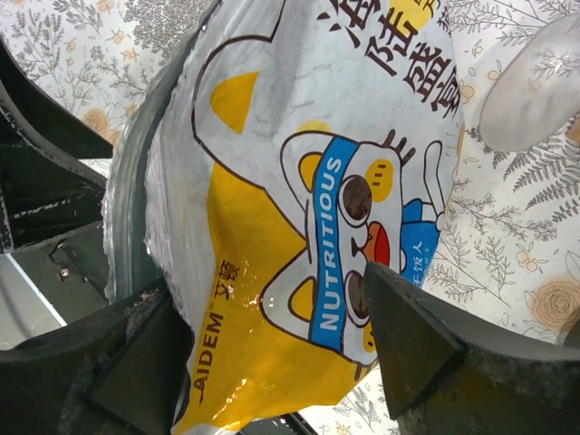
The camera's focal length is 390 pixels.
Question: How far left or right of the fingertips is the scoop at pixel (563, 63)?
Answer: Maybe 0.234 meters to the right.

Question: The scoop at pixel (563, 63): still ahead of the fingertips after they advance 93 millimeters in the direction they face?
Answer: yep

